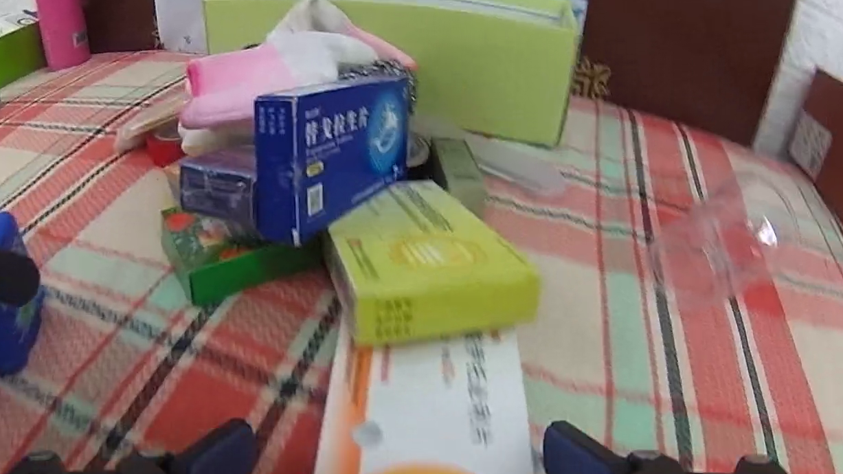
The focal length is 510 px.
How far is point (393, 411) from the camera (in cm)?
14.1
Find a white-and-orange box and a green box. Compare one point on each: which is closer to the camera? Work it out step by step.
White-and-orange box: pixel (423, 468), depth ≈ 12.8 cm
Green box: pixel (3, 53), depth ≈ 44.8 cm
Comparison: 12.8 < 44.8
Answer: white-and-orange box
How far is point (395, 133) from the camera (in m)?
0.235
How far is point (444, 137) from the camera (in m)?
0.331
